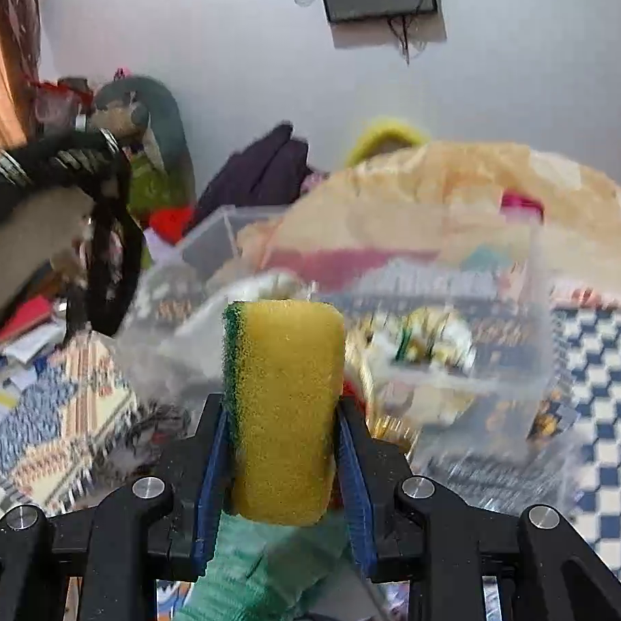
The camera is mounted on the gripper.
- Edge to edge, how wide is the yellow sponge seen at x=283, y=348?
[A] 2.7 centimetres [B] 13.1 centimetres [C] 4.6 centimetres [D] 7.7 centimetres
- [A] 2.7 centimetres
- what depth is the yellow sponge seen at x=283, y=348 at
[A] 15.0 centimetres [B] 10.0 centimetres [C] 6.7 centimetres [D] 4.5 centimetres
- [B] 10.0 centimetres
